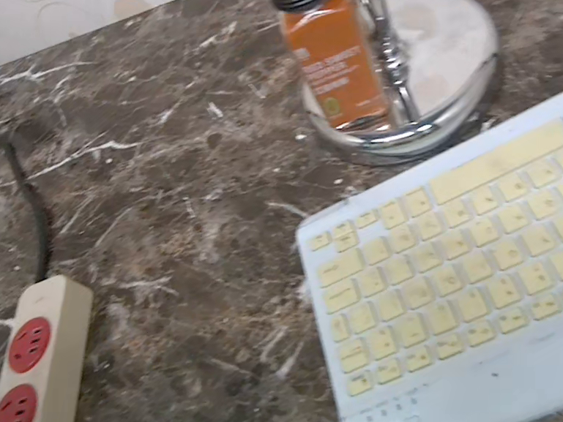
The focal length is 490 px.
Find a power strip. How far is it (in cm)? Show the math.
Position in the image: (40, 373)
Opposite edges: (4, 362), (80, 379)
Size in the image = √((80 - 4)² + (379 - 362)²) = 78 px
Physical size ≈ 5.4 cm
Distance from the camera = focal length · physical size / size in the image = 490 · 5.4 / 78 = 33.9 cm
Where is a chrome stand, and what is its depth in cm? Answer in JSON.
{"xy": [435, 44], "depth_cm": 33.9}
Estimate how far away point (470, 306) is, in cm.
25.6
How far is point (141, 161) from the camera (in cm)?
45.1
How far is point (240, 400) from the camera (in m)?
0.290
